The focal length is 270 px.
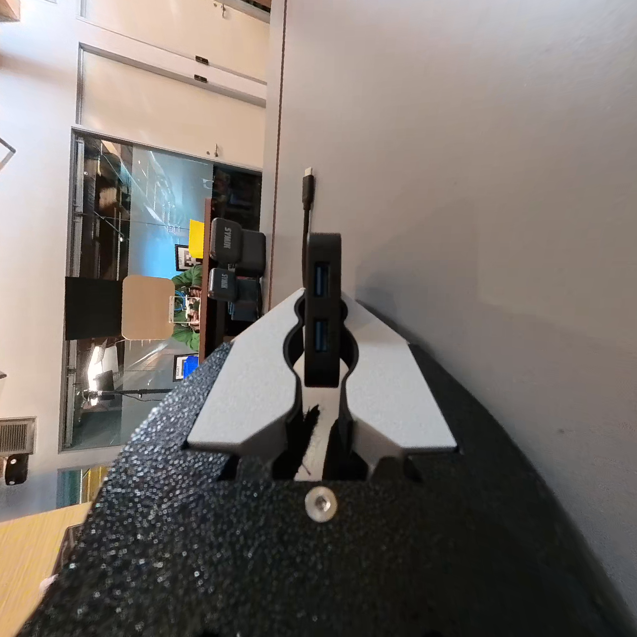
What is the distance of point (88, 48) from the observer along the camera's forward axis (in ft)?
10.112

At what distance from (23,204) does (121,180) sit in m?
0.980

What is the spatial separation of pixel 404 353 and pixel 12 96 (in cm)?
489.2

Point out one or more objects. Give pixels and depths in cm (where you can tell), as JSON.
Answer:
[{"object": "brown board", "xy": [206, 275]}, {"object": "glass partition", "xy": [151, 219]}, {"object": "grey table", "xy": [482, 172], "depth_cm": 8.2}, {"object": "black switch", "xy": [322, 310], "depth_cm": 9.9}]

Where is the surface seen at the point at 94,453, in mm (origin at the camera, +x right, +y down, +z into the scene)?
(-2680, 1617, 3196)

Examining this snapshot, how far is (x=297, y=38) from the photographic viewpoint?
320mm

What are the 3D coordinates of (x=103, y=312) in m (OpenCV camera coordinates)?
(-1.058, -0.029, 1.316)

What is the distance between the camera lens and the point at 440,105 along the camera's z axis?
0.100 metres

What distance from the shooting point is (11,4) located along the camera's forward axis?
2707 mm

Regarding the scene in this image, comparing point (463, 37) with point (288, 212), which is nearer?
point (463, 37)

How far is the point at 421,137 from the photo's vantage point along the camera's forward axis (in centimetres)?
10.9

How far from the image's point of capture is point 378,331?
10.1 centimetres

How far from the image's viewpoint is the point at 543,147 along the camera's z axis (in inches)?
2.63

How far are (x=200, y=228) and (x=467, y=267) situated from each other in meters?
1.969

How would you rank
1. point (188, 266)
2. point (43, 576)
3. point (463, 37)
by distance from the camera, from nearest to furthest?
point (463, 37), point (43, 576), point (188, 266)

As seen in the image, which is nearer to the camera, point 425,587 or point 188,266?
point 425,587

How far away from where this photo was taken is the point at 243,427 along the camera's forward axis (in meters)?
0.067

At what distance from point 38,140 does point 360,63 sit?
4523 mm
